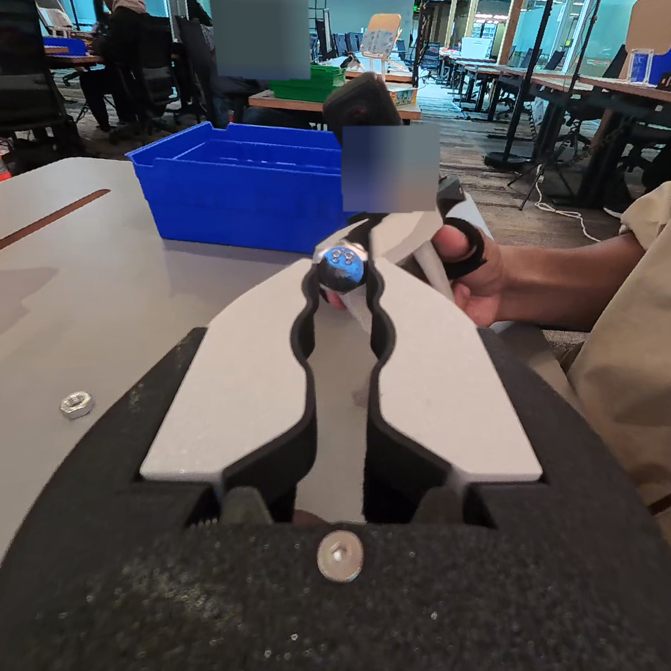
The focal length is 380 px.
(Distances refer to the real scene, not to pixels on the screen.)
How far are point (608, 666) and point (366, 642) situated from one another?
26mm

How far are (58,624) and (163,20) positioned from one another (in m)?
4.134

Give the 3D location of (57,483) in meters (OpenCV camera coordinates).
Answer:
(-0.044, 0.023, 0.066)

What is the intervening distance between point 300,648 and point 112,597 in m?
0.023

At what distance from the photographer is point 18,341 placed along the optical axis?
0.319 m

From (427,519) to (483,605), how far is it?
0.041 ft

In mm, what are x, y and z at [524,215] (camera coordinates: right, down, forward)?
(1316, -859, 2509)

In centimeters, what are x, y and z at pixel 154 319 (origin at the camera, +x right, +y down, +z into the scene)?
(-16.0, -2.0, 34.6)

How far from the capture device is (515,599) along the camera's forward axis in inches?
1.93

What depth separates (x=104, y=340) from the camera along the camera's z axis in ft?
1.058

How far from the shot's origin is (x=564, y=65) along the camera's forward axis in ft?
13.771

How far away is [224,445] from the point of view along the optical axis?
0.071 metres

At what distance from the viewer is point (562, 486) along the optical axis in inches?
2.48

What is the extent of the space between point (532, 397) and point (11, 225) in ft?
2.018

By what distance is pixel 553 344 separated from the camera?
1.295 ft

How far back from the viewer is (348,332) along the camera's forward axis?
0.344m

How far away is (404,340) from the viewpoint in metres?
0.091
